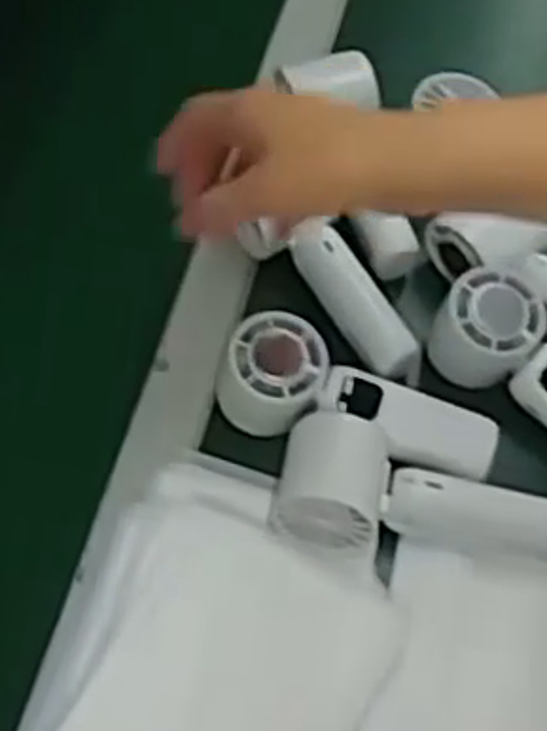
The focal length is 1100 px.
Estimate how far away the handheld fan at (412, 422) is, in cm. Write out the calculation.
Edges: (218, 372), (499, 430)
Real span ≈ 15.7 cm
Apparent span = sqrt((499 - 218)^2 + (430 - 372)^2) = 287 px
Distance from the camera = focal length * real span / apparent span = 1100 * 15.7 / 287 = 60.2 cm
